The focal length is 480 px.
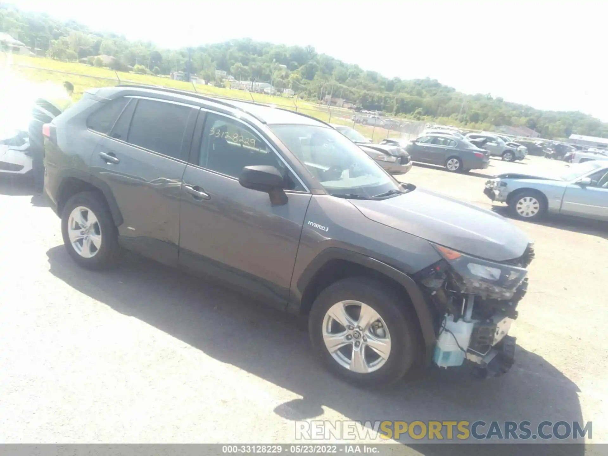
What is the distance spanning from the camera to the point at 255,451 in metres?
2.85

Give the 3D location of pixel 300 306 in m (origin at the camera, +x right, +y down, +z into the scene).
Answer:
(-0.03, 0.61, 3.73)

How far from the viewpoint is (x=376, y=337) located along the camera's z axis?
341cm

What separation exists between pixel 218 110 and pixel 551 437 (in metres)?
3.65

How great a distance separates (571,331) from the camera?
497 centimetres

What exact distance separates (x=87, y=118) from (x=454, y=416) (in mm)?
4411

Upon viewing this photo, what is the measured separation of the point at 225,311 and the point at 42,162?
5055 millimetres

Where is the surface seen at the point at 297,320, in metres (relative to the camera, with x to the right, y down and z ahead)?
(-0.06, 0.88, 4.49)

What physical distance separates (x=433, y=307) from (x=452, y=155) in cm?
1883

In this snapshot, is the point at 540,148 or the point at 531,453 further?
the point at 540,148

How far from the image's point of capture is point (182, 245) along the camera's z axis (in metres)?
4.25

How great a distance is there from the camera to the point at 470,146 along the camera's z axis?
2094cm

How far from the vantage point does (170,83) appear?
3086 cm

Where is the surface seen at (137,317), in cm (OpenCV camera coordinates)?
(-147, 79, 422)

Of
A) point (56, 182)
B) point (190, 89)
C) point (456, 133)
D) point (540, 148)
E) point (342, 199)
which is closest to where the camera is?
point (342, 199)

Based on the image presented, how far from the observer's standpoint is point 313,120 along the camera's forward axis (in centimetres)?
496

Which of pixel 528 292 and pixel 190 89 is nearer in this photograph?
pixel 528 292

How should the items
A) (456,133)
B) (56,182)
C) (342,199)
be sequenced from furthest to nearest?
(456,133)
(56,182)
(342,199)

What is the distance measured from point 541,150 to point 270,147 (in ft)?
168

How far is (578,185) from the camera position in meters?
10.3

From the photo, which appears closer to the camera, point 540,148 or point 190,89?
point 190,89

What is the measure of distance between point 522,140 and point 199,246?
54622mm

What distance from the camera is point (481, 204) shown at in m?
12.5
